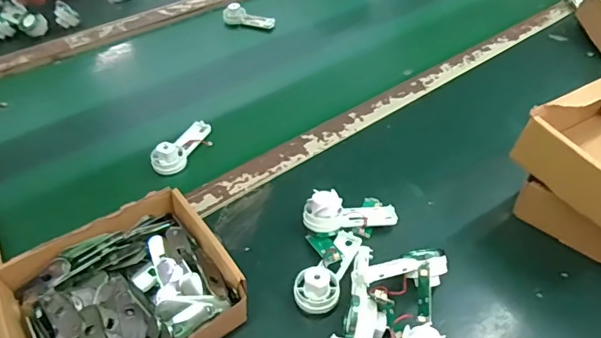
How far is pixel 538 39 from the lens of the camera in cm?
74.7

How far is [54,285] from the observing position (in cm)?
41.0

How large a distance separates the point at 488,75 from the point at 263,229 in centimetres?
42.1

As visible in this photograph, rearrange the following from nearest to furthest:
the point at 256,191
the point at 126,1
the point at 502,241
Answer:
the point at 502,241, the point at 256,191, the point at 126,1

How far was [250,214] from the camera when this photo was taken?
493 mm

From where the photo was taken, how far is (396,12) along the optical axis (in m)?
0.930

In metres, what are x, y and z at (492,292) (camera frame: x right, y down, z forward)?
(0.179, 0.116, 0.436)

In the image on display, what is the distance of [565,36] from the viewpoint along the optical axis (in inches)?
29.39

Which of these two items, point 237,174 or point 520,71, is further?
point 520,71

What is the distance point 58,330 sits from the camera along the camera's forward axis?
381 mm

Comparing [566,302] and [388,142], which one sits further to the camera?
[388,142]

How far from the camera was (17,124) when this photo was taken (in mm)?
609

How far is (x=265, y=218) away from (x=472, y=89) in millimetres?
367

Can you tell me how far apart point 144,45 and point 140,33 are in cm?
3.9

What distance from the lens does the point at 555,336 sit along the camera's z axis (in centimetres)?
40.3

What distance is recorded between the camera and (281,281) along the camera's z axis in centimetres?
44.2

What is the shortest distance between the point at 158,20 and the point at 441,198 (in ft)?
1.934

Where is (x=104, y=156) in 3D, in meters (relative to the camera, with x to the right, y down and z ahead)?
(-0.248, -0.016, 0.591)

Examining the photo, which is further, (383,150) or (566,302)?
(383,150)

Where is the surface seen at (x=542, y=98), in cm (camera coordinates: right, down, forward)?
(33.3, -9.7, 64.3)

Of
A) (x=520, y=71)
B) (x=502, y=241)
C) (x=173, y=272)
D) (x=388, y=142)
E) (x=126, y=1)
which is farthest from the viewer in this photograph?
(x=126, y=1)

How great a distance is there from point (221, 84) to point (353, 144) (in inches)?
10.62

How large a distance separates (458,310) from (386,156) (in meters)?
0.201
